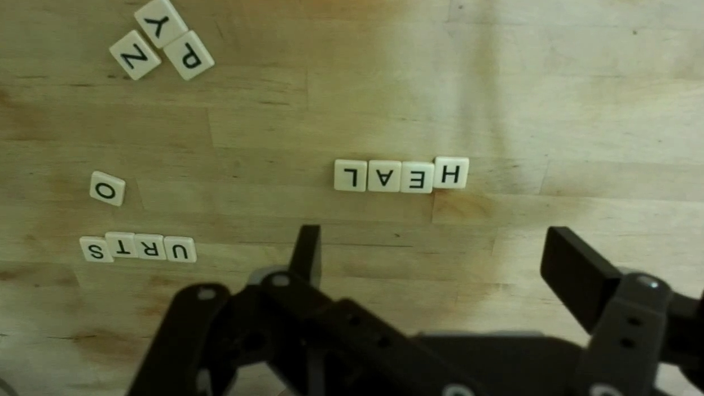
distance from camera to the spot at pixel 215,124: 9 inches
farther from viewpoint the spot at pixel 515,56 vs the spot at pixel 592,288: the spot at pixel 515,56
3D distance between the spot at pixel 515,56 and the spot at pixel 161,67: 7 inches
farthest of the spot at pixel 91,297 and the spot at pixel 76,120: the spot at pixel 91,297
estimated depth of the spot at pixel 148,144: 9 inches
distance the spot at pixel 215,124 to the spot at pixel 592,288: 8 inches
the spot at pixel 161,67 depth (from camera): 8 inches
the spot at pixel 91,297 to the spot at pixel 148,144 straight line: 6 inches
